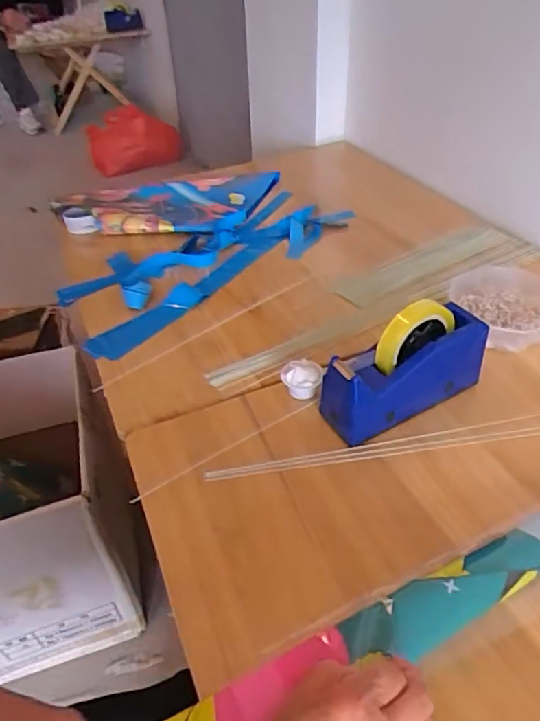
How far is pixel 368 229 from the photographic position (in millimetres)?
1059

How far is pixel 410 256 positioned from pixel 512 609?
25.52 inches

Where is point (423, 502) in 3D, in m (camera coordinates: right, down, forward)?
(0.157, 0.145, 0.534)

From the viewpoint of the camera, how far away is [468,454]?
0.589 metres

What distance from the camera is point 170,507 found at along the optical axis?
1.858 ft

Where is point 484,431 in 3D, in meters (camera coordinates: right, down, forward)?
(0.255, 0.084, 0.617)

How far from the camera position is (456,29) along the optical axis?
90.7 centimetres

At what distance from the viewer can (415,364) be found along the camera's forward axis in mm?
585

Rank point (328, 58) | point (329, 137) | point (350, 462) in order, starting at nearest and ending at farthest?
point (350, 462), point (328, 58), point (329, 137)

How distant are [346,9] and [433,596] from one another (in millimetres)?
1041

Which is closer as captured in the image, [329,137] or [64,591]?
[64,591]

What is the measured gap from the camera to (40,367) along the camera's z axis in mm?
967

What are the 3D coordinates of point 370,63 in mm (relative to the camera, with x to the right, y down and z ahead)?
(218, -640, 1114)

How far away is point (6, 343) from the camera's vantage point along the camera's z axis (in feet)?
4.262

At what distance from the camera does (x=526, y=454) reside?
0.584 m

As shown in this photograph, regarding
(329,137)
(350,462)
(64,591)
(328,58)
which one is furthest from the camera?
(329,137)

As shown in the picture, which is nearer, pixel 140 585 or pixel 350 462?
pixel 350 462

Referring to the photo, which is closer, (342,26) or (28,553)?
(28,553)

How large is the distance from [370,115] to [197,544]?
3.707ft

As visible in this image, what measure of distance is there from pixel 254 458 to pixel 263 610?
176mm

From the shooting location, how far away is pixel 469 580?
1.439 ft

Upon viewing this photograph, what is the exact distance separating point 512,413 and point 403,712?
15.92 inches

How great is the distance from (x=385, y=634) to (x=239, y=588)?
5.87 inches
